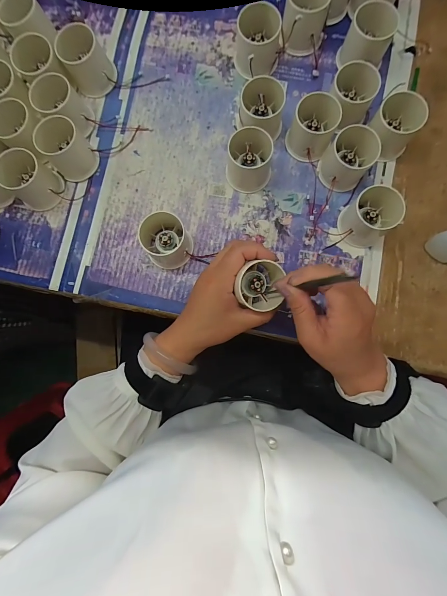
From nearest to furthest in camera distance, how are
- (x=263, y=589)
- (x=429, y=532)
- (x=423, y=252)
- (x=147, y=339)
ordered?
(x=263, y=589)
(x=429, y=532)
(x=147, y=339)
(x=423, y=252)

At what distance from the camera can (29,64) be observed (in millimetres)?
355

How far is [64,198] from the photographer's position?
0.369 meters

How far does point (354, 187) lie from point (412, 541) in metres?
0.342

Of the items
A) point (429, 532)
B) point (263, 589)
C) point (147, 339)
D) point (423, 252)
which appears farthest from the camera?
point (423, 252)

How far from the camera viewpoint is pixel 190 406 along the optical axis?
332 mm

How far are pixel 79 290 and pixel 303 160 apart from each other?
327 mm

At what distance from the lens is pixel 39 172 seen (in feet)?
1.155

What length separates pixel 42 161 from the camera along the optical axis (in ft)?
1.165

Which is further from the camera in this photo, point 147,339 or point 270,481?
point 147,339

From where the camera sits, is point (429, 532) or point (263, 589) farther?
point (429, 532)

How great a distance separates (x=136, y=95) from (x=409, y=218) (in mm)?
386

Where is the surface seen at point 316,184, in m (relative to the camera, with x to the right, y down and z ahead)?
(0.117, -0.142, 0.358)

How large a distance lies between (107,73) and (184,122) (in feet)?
0.377

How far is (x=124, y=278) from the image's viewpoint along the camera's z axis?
13.96 inches

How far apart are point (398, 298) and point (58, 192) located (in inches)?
17.40

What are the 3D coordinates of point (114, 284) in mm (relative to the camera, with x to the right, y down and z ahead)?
(-136, -17, 354)

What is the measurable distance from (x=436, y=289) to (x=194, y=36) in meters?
0.449

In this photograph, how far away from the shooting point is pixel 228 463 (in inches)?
8.45

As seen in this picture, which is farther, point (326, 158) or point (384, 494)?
point (326, 158)

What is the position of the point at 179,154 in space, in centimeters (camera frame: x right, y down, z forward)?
(-5.8, -18.8, 37.3)

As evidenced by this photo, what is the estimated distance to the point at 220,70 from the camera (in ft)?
1.234

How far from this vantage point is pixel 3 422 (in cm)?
75.6
